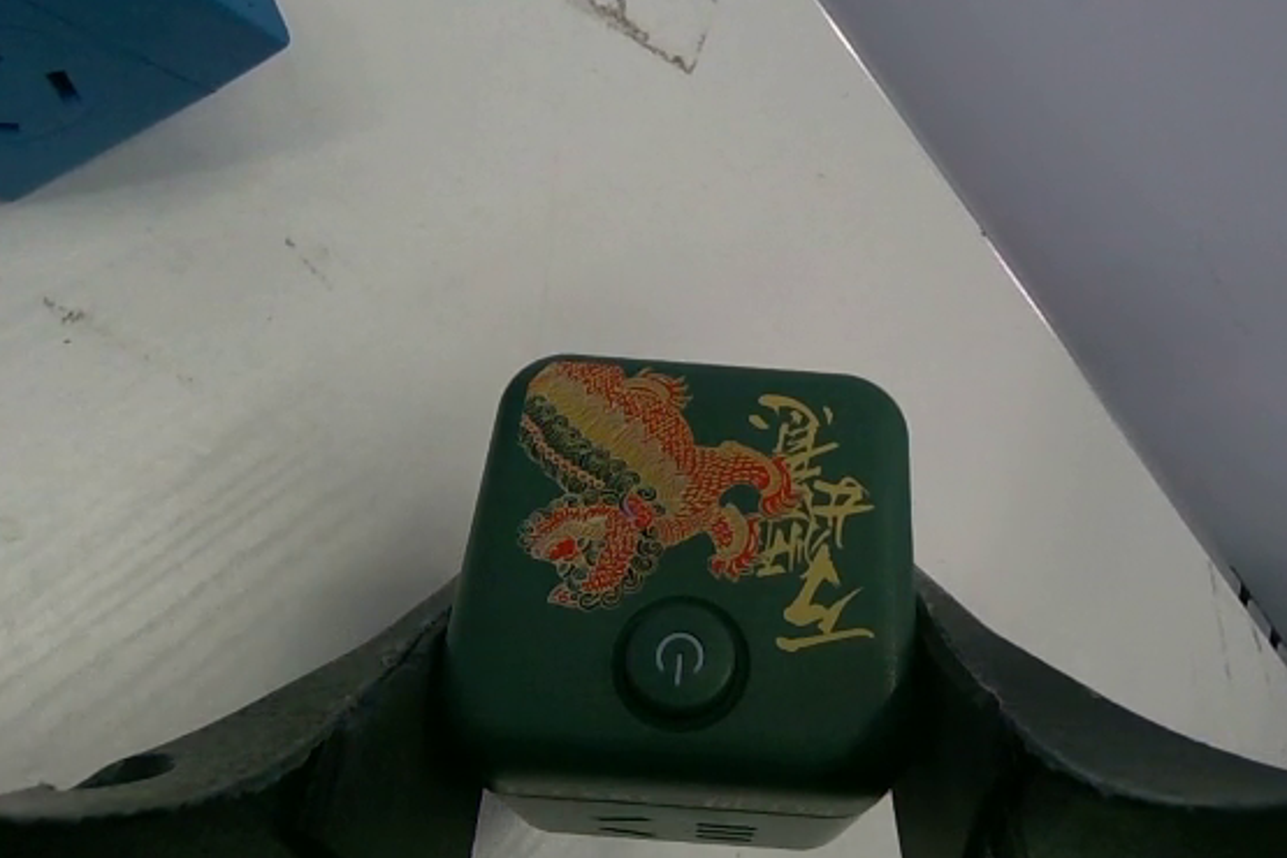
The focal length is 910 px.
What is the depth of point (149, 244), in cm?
16.9
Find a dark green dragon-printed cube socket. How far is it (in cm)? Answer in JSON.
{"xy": [696, 532], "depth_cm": 10.9}
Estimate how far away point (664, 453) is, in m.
0.114
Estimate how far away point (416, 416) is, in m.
0.191
